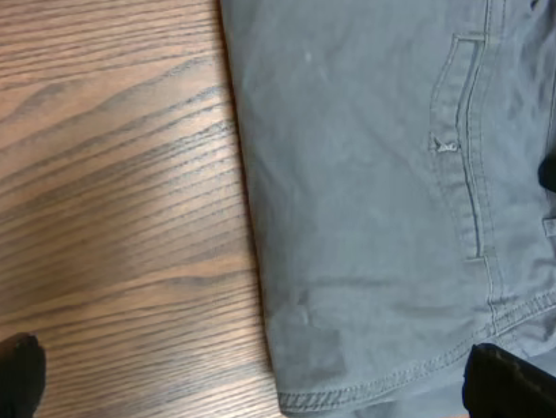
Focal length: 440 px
Estimate depth: the spot at [443, 268]. Give it in cm. Answer: 29.4 cm
What's the z-distance of the spot at [15, 219] from the camera, in cm? Answer: 24.0 cm
Estimate how far from the lens the spot at [173, 46] is. Give it in cm. Answer: 25.4 cm
Need depth of the spot at [60, 356] from the camera. Give it in cm. Answer: 25.3 cm
From this vantage point, how far off is the spot at [204, 153], in cm? Answer: 26.5 cm
